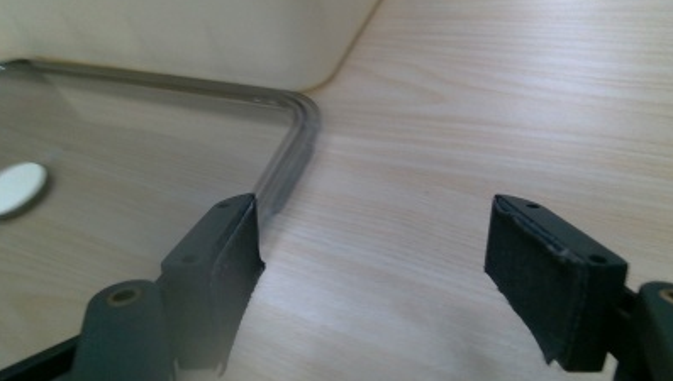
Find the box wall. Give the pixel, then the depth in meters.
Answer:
(238, 33), 0.191 meters

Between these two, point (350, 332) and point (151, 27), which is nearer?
point (350, 332)

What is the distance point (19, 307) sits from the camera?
6.26 inches

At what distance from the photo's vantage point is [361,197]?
0.167 m

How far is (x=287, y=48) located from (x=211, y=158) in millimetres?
70

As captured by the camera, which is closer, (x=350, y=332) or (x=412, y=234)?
(x=350, y=332)

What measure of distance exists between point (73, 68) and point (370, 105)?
0.764 feet

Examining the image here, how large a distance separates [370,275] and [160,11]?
6.93 inches

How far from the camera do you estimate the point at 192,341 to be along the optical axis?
6.9cm

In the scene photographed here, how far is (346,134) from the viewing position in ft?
0.634

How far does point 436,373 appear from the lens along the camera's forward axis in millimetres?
119

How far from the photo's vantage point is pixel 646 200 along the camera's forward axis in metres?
0.145

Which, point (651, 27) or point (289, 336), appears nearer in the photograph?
point (289, 336)

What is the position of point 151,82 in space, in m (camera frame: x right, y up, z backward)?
(-0.125, 0.073, -0.250)

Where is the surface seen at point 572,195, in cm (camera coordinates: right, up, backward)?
(9.8, -0.2, -15.1)

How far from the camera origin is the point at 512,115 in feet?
0.602

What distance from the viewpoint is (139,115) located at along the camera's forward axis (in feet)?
0.754

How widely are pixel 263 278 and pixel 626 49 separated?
224 mm
